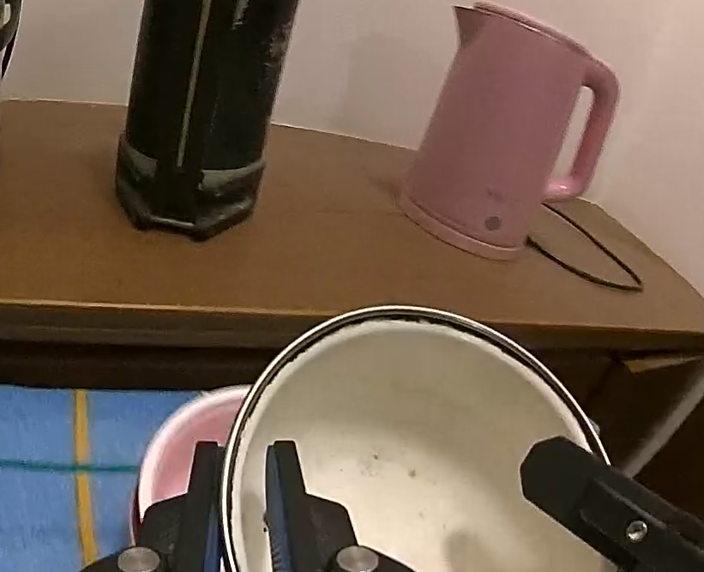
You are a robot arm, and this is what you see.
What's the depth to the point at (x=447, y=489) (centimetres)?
~15.3 centimetres
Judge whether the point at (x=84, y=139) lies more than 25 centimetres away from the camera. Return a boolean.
true
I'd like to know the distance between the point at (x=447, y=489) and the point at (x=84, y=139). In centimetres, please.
~46.7 centimetres
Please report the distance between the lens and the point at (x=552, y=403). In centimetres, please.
~14.2 centimetres
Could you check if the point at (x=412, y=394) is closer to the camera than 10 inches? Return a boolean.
true
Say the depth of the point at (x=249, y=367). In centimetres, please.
~33.6 centimetres
